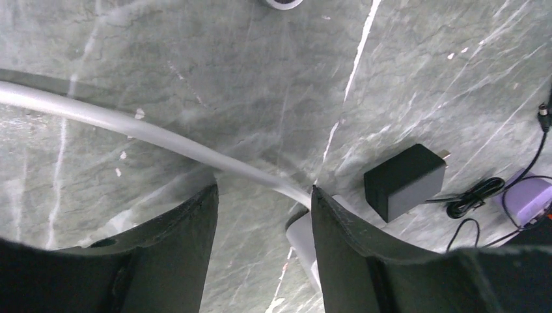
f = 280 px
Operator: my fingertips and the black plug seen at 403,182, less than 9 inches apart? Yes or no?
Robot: Yes
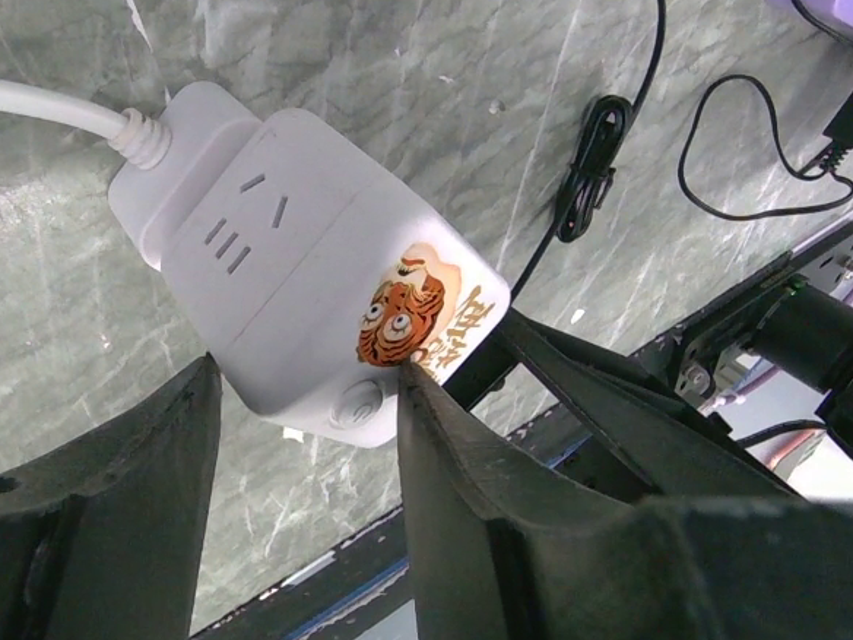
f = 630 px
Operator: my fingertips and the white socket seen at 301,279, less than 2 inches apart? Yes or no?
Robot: Yes
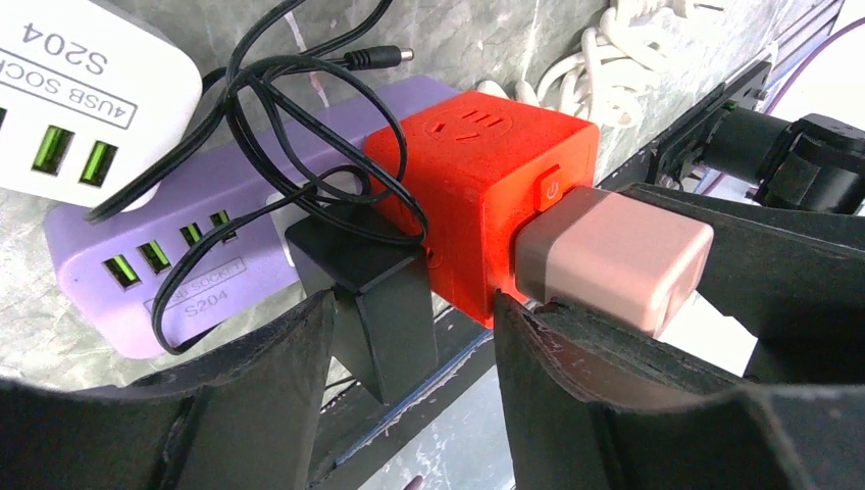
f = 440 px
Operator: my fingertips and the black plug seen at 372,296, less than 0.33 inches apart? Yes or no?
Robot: No
